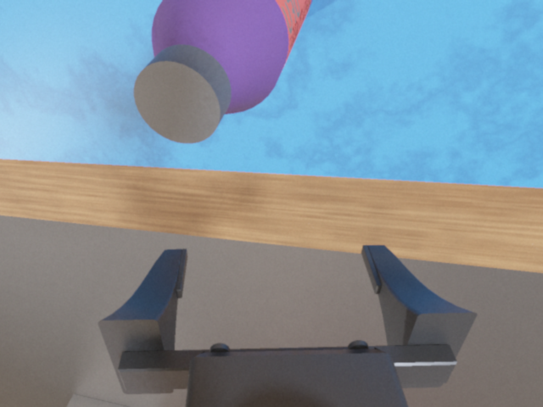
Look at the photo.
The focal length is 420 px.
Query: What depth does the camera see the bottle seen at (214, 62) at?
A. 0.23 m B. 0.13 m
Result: B.
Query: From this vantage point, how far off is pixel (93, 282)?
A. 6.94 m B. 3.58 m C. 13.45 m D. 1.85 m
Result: D.
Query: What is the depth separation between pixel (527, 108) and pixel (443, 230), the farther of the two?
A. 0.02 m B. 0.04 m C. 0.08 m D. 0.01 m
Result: C.
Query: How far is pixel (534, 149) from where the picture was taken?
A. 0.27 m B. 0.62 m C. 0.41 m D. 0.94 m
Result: A.
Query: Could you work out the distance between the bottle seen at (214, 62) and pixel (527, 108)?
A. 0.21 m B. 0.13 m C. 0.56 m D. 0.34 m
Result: A.
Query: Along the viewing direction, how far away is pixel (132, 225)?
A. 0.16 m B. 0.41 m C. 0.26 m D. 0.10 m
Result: B.
